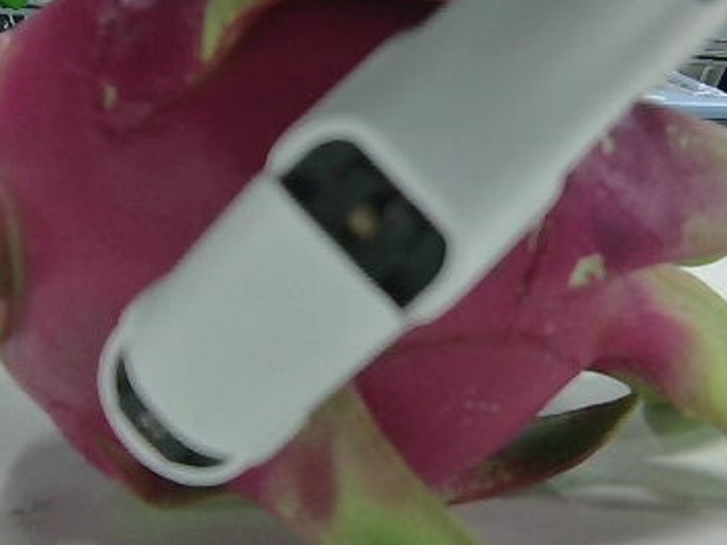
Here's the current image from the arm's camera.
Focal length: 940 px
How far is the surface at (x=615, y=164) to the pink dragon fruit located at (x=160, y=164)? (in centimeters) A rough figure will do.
My estimate is 6 centimeters.
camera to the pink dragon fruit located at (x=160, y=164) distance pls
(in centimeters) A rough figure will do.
I'd estimate 11 centimeters.
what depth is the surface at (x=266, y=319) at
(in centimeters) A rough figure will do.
Looks like 8 centimeters.
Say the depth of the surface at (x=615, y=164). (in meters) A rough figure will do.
The surface at (x=615, y=164) sits about 0.13 meters away.
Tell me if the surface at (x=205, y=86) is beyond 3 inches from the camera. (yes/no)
Yes
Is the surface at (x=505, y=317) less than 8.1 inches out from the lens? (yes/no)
Yes
